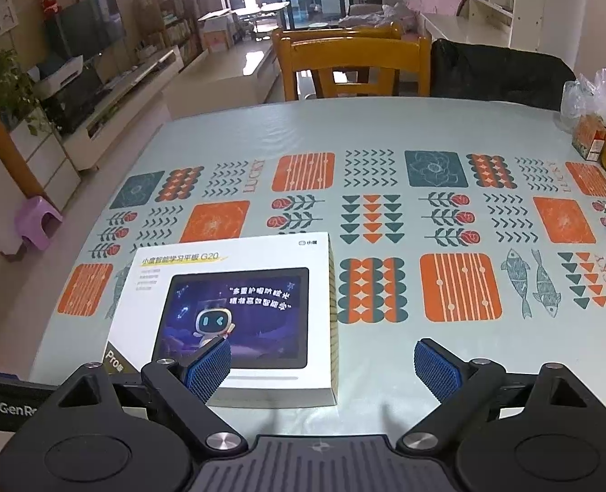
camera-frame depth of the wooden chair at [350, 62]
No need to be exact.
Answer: Its depth is about 812mm.
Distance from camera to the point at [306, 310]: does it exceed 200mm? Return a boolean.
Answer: True
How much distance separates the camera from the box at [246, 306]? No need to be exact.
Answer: It's about 330mm away.
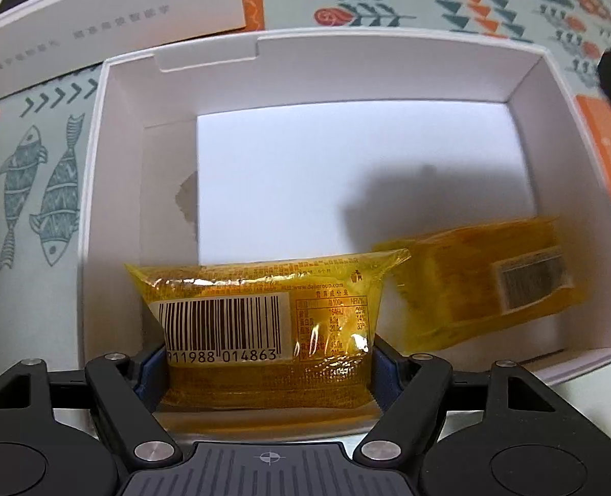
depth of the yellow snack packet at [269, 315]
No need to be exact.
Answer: Its depth is about 116mm.
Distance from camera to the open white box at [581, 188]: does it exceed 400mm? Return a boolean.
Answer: False
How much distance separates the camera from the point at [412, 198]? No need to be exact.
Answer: It's about 207mm away.
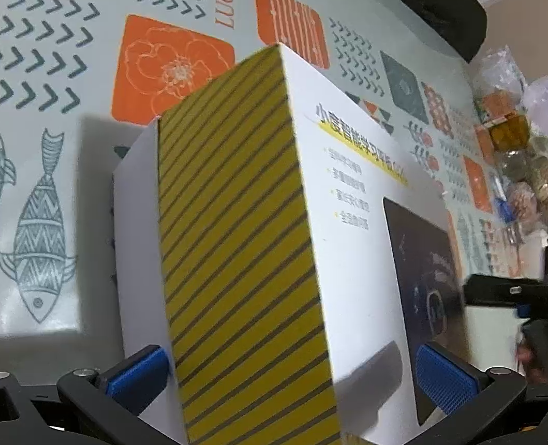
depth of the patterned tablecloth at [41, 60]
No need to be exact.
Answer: Its depth is about 201mm.
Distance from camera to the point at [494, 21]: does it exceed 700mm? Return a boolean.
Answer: True
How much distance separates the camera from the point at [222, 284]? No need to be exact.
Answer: It's about 125mm away.
